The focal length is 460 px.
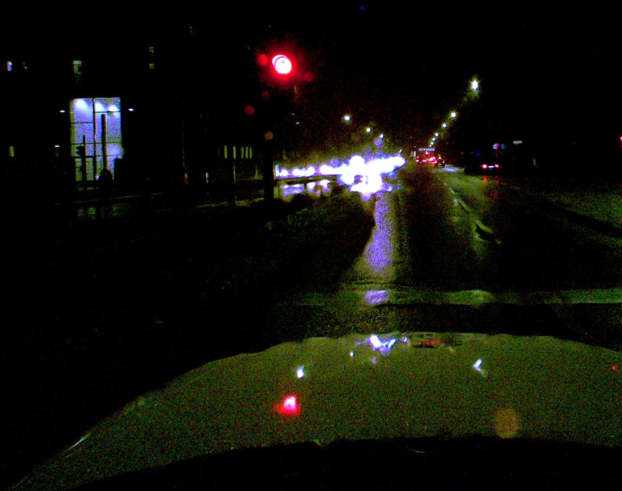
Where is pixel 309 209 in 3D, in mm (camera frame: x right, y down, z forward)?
(11, -837, 11460)

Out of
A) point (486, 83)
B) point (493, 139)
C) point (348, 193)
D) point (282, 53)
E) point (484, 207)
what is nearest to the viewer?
point (282, 53)

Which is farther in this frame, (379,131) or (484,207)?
(379,131)

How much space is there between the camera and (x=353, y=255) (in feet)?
25.4

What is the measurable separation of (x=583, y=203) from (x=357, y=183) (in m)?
7.79

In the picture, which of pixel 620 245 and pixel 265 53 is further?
pixel 265 53

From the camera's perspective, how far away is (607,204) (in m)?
12.8

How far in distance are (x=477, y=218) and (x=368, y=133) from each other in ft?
102

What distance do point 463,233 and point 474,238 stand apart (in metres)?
0.63

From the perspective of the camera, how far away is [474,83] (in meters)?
48.1

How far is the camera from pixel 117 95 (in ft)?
152

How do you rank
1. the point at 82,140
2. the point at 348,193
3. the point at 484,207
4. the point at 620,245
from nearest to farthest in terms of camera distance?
the point at 620,245 → the point at 484,207 → the point at 348,193 → the point at 82,140

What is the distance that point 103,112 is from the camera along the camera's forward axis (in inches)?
1232

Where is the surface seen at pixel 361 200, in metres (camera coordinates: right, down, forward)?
(1.67, -1.39, 15.08)

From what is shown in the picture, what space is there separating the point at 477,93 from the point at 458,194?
41390mm

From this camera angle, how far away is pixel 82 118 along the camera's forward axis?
30952 mm

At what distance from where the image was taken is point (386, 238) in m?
9.02

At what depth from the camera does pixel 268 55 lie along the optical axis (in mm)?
8771

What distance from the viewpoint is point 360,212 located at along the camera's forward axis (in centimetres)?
1331

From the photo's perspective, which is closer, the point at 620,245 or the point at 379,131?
the point at 620,245

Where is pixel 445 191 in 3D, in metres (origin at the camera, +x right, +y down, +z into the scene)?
(6.01, -2.24, 19.92)

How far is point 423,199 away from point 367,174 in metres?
28.7

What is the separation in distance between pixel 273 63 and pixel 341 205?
219 inches
